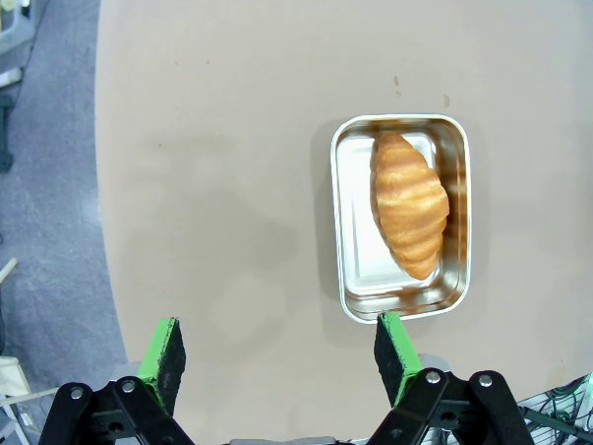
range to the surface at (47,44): 113.3 centimetres
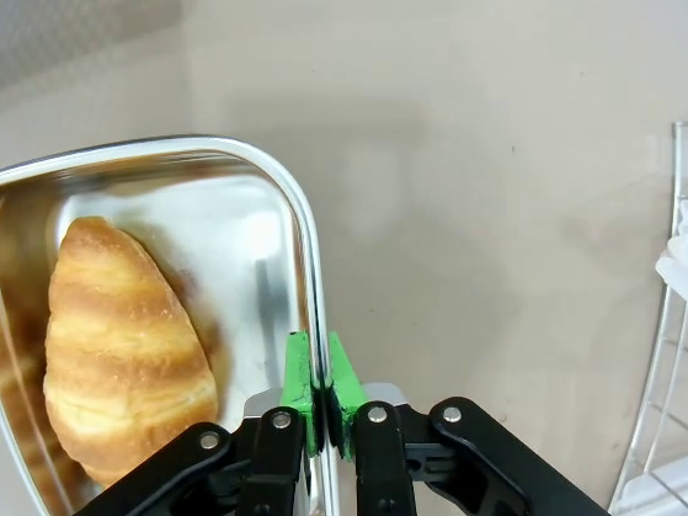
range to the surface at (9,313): 14.4 centimetres
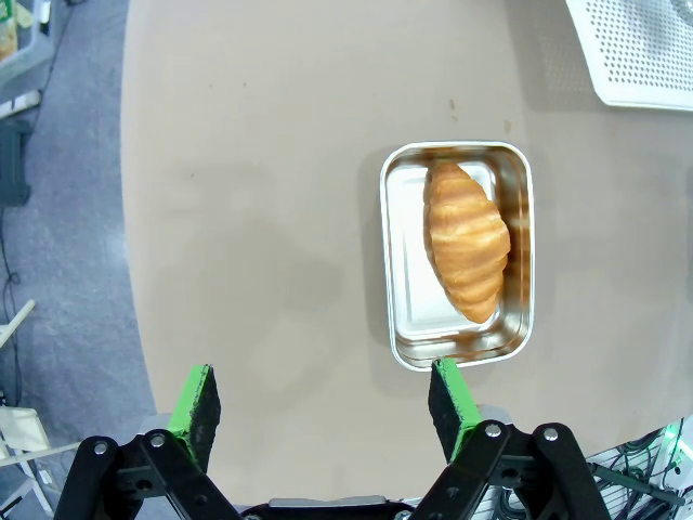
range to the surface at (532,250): 31.8 centimetres
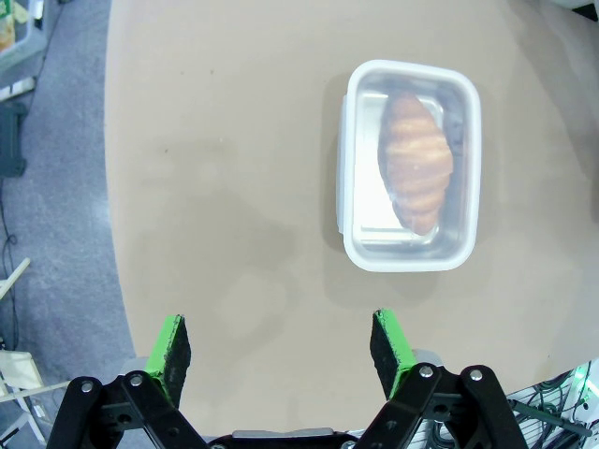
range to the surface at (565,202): 35.4 centimetres
